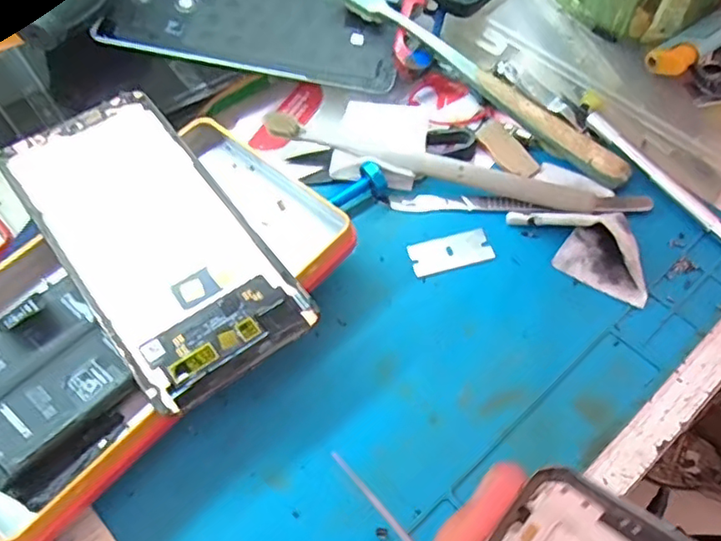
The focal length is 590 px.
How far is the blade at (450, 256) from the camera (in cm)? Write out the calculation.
Opposite edges: (411, 265), (490, 244)
Physical size ≈ 3.9 cm
Size in the image = √((490 − 411)² + (265 − 244)²) = 82 px
Distance from the camera = focal length × physical size / size in the image = 590 × 3.9 / 82 = 28.1 cm
